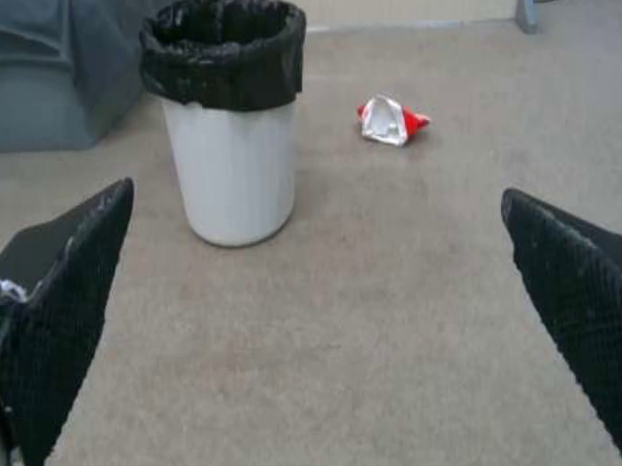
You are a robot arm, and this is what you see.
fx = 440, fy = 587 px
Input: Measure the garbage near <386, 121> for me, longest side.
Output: 127 mm
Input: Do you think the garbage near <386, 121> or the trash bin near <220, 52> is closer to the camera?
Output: The trash bin
